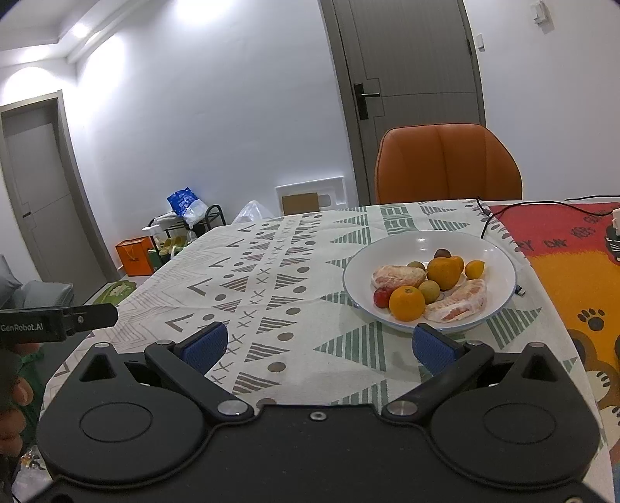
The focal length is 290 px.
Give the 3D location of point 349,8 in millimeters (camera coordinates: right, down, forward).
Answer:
(187, -1485, 1257)

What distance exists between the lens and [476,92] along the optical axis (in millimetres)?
1360

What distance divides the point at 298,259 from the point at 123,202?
98.56 inches

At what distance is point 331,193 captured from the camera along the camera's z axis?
5.991 ft

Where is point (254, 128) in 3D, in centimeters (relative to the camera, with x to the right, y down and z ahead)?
(-41.8, -82.8, 173.1)

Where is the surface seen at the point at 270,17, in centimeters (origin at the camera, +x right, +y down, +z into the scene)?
(-30.4, -150.1, 134.5)

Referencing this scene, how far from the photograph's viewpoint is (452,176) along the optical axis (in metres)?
0.81

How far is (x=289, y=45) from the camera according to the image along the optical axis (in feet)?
4.70

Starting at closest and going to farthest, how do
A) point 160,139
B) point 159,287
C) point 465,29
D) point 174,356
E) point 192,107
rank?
point 174,356
point 159,287
point 465,29
point 192,107
point 160,139

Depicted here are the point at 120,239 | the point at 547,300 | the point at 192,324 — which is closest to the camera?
the point at 547,300

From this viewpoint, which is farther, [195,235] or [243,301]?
[195,235]

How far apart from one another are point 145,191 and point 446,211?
2355 mm

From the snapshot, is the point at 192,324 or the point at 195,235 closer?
the point at 192,324

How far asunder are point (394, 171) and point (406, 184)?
51 millimetres

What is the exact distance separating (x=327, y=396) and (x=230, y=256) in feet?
1.21

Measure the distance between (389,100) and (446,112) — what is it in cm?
35.8

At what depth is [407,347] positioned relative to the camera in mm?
265

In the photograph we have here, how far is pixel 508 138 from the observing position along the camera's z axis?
1.20 meters

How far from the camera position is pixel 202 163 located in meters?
1.91

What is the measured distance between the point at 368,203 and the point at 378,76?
0.81 meters

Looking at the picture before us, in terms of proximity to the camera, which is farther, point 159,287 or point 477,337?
point 159,287

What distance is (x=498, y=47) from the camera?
94.2 centimetres

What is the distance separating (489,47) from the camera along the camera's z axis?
1042 millimetres
